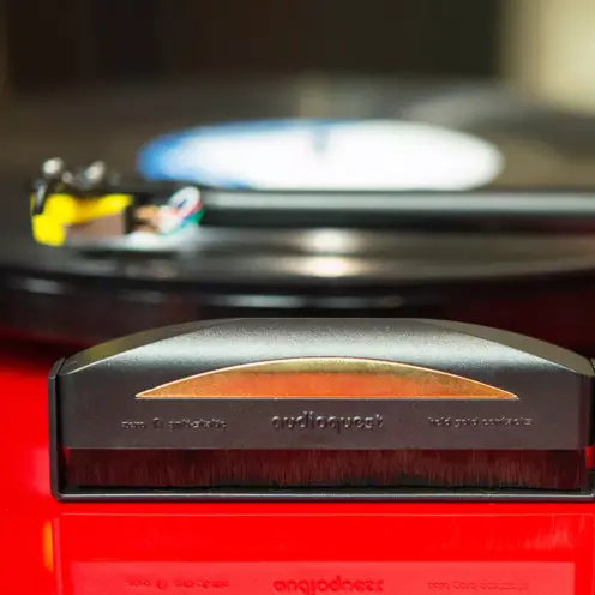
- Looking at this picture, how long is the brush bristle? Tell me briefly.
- Looks like 99 millimeters.
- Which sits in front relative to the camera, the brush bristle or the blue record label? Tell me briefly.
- Should be the brush bristle.
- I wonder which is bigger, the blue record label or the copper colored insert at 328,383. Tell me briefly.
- Probably the blue record label.
